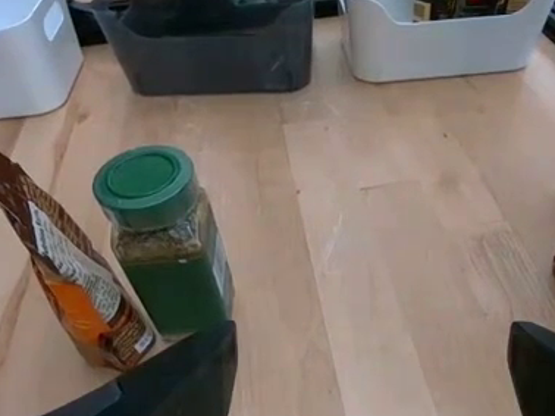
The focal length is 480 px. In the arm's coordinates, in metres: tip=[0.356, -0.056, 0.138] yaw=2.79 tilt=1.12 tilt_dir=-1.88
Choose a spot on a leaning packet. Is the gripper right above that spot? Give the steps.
Leaning packet: pixel (60, 272)
Going straight down, the gripper lands: below the picture
Error right in the picture ≈ -0.127 m
Error up in the picture ≈ 0.071 m
Picture right, in the arm's axes = (cos(yaw), sin(yaw)) = (cos(2.79), sin(2.79)) = (-0.939, 0.344)
Picture up, in the arm's axes = (-sin(yaw), cos(yaw)) = (-0.344, -0.939)
Move = error right · picture right + error up · picture up = -0.127 · (-0.939, 0.344) + 0.071 · (-0.344, -0.939) = (0.095, -0.110) m
Target = tip + move = (0.356, -0.056) + (0.095, -0.110) = (0.451, -0.166) m
Length of the move = √(0.095² + (-0.110)²) = 0.145 m
Lined up (within 0.02 m)? 0.145 ≥ 0.02, so no
